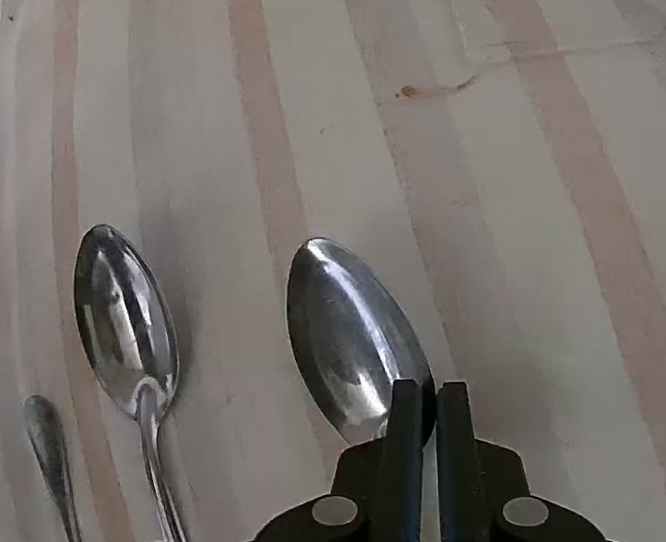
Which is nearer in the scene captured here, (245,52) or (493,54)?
(493,54)

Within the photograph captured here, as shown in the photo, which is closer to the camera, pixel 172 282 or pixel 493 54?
pixel 493 54

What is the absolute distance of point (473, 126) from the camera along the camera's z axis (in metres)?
0.145

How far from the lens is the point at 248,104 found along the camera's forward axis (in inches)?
6.70

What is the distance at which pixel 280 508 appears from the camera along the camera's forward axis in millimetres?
146

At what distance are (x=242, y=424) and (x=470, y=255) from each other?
0.077m

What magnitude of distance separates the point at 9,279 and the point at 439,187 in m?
0.164

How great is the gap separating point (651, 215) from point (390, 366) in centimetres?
7.5

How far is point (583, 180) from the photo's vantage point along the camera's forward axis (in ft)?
0.437

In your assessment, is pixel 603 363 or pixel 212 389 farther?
pixel 212 389

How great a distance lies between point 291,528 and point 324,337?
62 mm

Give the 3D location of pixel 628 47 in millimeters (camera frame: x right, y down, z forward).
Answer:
(80, -63, 134)

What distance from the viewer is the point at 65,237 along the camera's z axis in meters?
0.189

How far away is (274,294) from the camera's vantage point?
15.6 cm

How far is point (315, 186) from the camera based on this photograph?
15.8 cm

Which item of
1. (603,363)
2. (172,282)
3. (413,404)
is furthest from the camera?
(172,282)

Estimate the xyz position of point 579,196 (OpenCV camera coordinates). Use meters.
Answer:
(0.062, -0.019, 0.133)

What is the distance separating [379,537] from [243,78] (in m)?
0.144

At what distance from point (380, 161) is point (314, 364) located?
0.189 feet

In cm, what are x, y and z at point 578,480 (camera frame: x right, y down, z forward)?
(5.7, 5.1, 12.2)

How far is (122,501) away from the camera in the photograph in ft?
0.538

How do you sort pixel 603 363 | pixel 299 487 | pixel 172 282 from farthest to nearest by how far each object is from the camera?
1. pixel 172 282
2. pixel 299 487
3. pixel 603 363

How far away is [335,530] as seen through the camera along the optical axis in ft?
0.228
